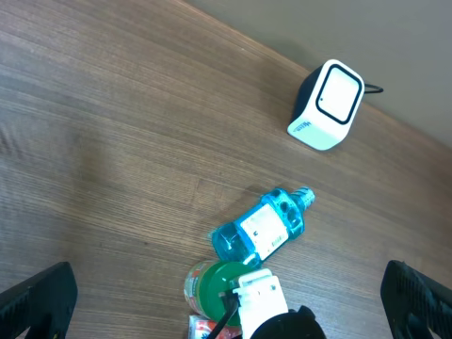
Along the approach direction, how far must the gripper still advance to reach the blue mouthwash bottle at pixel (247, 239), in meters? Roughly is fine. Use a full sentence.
To be level with the blue mouthwash bottle at pixel (247, 239), the gripper must still advance 0.25 meters.

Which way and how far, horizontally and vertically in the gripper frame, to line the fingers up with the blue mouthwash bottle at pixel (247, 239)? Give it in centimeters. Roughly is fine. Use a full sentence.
In the gripper's frame, pointing the fingers straight at the blue mouthwash bottle at pixel (247, 239) calls for a shift of 2 centimeters right and 19 centimeters down.

